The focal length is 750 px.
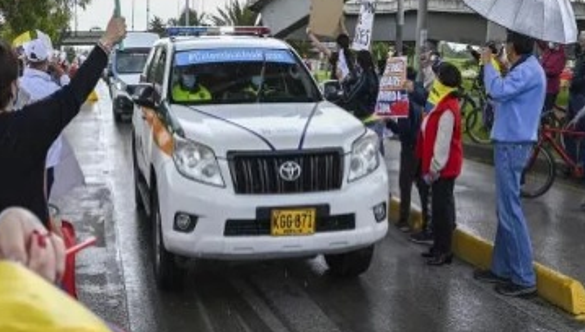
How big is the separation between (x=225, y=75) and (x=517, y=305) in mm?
3251

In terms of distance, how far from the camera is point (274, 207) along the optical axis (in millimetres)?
5624

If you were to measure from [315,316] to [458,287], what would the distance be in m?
1.43

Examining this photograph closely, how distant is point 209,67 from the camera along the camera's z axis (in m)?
7.29

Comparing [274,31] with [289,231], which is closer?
[289,231]

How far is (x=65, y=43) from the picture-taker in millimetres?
64858

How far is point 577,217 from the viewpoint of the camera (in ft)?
30.3

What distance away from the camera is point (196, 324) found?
5430 mm

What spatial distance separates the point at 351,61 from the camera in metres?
10.1

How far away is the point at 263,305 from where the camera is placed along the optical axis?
5916 millimetres

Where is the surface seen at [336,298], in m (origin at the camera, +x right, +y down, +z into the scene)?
(0.33, 1.05, 6.10)

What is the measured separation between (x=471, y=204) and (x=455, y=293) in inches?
144

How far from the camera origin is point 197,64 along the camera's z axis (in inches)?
287

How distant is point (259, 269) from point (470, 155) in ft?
25.6

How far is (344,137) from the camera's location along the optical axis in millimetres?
5947

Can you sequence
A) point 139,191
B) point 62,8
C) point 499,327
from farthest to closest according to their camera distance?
1. point 62,8
2. point 139,191
3. point 499,327

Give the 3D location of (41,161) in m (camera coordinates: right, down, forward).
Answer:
(-1.22, -0.02, 3.54)

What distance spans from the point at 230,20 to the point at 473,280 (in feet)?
151

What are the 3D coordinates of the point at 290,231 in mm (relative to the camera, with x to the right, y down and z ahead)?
(-21, 490, 5676)

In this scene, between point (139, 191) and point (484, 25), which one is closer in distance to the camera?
point (139, 191)

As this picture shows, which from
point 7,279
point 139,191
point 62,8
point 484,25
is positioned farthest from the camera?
point 62,8

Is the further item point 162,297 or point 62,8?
point 62,8

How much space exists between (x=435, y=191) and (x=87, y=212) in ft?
13.9
